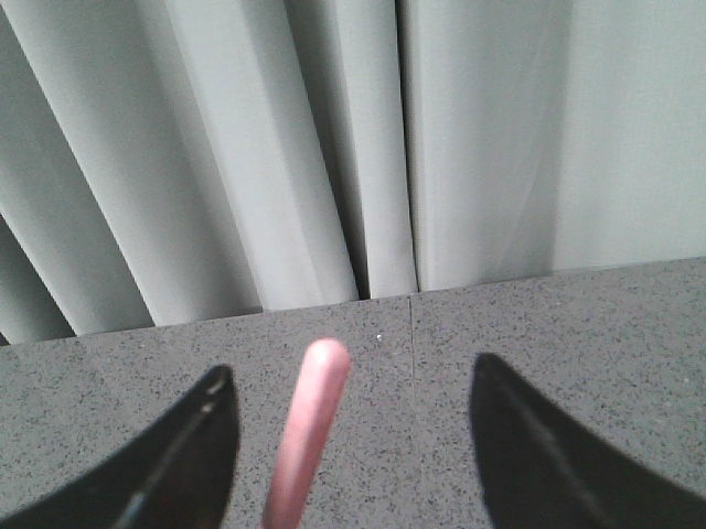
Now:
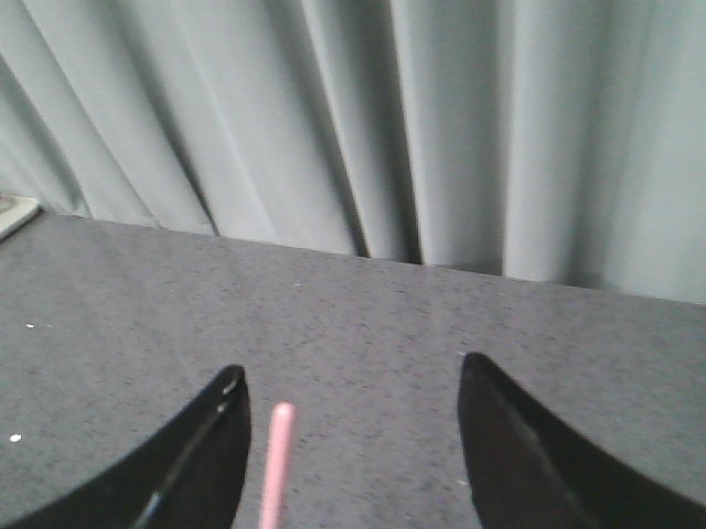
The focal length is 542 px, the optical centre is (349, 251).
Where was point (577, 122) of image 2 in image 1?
[147, 154]
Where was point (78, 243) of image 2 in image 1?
out of view
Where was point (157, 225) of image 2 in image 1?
out of view
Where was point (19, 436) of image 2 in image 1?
out of view
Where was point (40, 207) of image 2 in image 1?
out of view
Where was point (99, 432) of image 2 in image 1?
out of view
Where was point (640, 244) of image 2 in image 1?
[258, 263]
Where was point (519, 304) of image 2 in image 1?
[157, 351]
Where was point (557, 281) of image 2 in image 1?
[203, 319]
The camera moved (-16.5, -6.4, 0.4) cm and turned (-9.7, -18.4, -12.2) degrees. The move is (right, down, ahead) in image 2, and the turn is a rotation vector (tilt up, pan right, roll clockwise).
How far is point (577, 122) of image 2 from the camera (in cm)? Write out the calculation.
Same point in image 1: (147, 154)
Lens distortion: small
Corrected for the turn = (147, 154) rotated by (9.7, 18.4, 12.2) degrees = (358, 41)
Shift in x = 358 − 577 = -219 px
Pixels from centre = 358 − 349 = 9 px
Depth = (focal length × move right − pixels from centre × move ahead) / shift = (542 × (-16.5) − 9 × 0.4) / (-219) = (-8943 − 3.6) / (-219) = -8946.6 / (-219) = 40.9 cm
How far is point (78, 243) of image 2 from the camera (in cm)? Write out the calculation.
Same point in image 1: out of view, so can't triangulate
Estimated depth ≈ 73.3 cm
